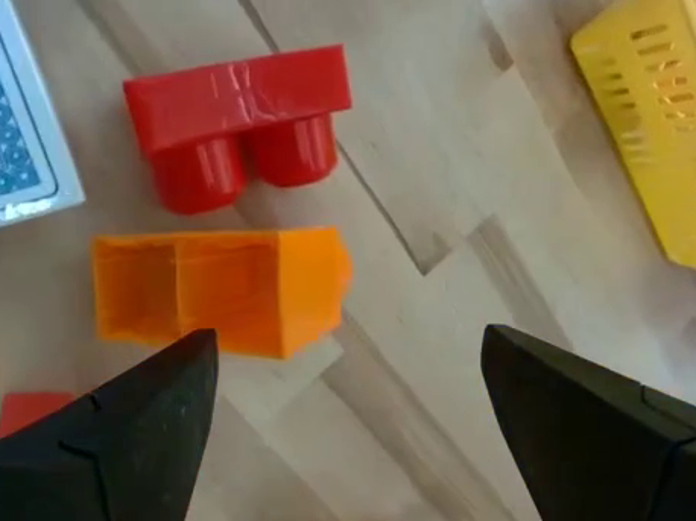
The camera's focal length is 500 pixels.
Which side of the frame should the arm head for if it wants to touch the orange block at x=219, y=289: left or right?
left
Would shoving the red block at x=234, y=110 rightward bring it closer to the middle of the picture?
yes
